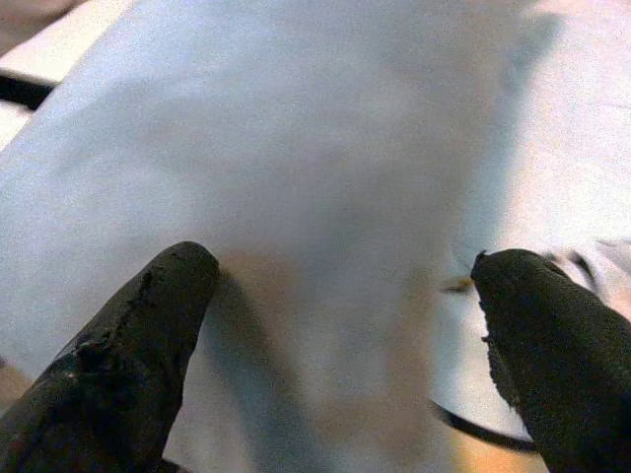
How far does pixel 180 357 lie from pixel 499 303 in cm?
6.7

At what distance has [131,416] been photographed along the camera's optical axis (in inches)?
2.42

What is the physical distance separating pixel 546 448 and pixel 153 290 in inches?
2.99

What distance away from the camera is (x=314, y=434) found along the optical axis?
9.9 cm

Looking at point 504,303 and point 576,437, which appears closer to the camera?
point 576,437

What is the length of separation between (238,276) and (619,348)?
0.083 m

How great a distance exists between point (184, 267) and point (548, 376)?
0.255ft

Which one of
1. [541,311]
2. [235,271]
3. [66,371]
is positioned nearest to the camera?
[66,371]

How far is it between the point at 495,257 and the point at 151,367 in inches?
3.10

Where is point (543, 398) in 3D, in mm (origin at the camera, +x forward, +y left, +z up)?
(70, -40, -29)

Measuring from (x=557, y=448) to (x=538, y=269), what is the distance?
37 mm

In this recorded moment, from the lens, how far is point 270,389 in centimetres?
10.2

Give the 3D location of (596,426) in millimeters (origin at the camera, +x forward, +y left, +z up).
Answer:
(60, -43, -30)

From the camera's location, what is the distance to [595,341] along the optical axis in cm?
6.6

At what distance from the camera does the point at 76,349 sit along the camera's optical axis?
0.059 metres

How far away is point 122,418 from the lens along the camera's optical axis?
0.060m

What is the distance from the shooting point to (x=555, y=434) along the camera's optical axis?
68mm

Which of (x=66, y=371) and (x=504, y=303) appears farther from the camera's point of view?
(x=504, y=303)

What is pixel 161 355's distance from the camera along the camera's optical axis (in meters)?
0.070

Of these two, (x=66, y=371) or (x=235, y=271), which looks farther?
(x=235, y=271)

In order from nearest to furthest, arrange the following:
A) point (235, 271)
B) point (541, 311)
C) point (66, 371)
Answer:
point (66, 371), point (541, 311), point (235, 271)

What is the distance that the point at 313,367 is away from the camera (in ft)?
0.336

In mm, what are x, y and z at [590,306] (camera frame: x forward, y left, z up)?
(76, -53, -14)
